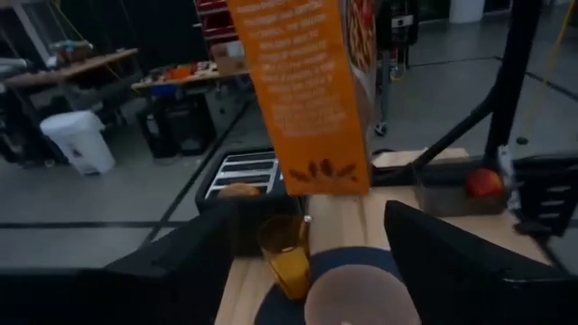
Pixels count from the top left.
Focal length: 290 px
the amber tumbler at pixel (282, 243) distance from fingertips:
44.0 cm
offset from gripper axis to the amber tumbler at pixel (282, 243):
left: 2.8 cm, down: 26.0 cm
